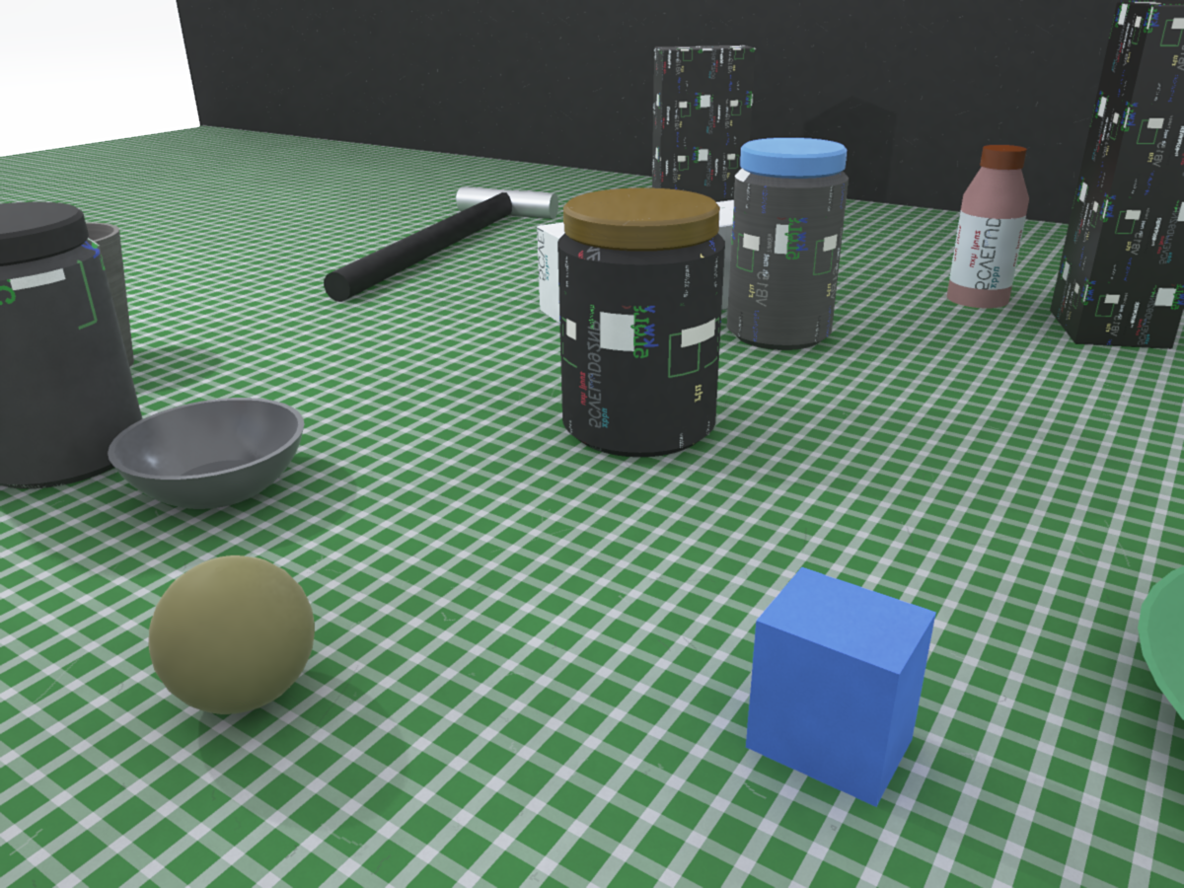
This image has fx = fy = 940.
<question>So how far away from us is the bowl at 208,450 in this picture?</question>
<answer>506 mm</answer>
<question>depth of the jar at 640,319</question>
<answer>469 mm</answer>
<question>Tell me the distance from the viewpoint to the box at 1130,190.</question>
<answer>606 mm</answer>
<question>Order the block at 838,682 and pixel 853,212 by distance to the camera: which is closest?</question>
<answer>the block at 838,682</answer>
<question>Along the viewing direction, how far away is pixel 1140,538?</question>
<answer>434 mm</answer>
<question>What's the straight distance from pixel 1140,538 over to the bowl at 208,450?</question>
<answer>468 mm</answer>
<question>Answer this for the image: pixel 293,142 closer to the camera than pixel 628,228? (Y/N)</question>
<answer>N</answer>
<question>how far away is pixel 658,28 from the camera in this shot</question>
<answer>1126 mm</answer>
